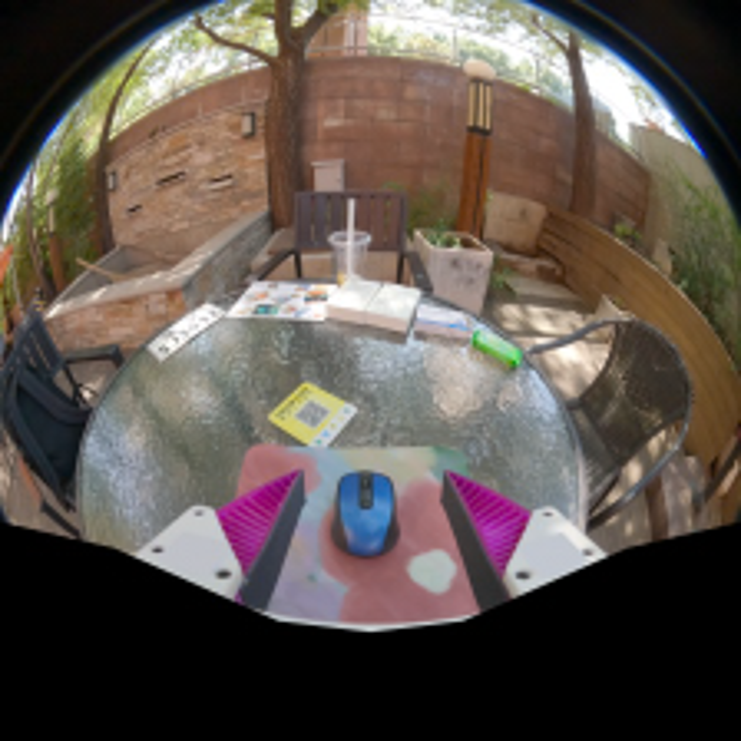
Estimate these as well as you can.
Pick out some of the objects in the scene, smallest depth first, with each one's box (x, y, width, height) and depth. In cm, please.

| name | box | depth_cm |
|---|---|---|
| colorful mouse pad | [238, 443, 242, 182] | 21.3 |
| blue computer mouse | [331, 470, 69, 86] | 23.8 |
| yellow QR code card | [268, 384, 89, 63] | 35.9 |
| green plastic object | [473, 331, 50, 36] | 45.4 |
| clear plastic cup | [327, 232, 43, 52] | 55.7 |
| brown wooden chair | [251, 192, 182, 99] | 112.0 |
| stone planter | [414, 228, 79, 86] | 166.6 |
| white box | [311, 159, 33, 33] | 256.6 |
| stone planter | [483, 192, 63, 66] | 285.2 |

